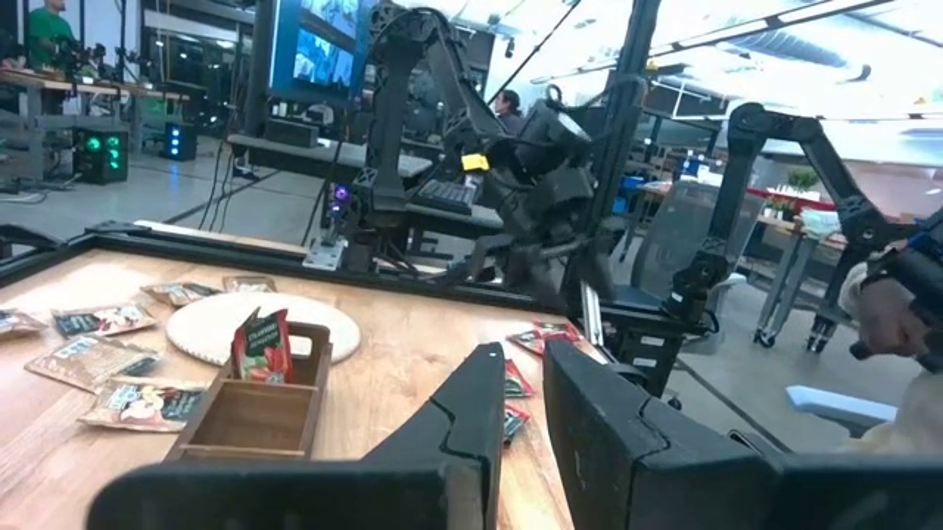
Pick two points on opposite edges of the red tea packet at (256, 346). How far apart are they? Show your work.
Physical span ≈ 4.3 cm
Opposite edges: (232, 346), (289, 346)
Span in pixels = 289 - 232 = 57 px
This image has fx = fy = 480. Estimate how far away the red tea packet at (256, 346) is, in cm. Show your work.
Depth = focal length × physical span / span in pixels = 480 × 4.3 / 57 = 36.2 cm
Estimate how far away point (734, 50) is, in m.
4.52
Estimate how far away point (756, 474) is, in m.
0.04
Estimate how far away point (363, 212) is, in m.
0.72
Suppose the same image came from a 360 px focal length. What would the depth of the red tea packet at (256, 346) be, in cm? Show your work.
Depth = focal length × physical span / span in pixels = 360 × 4.3 / 57 = 27.2 cm
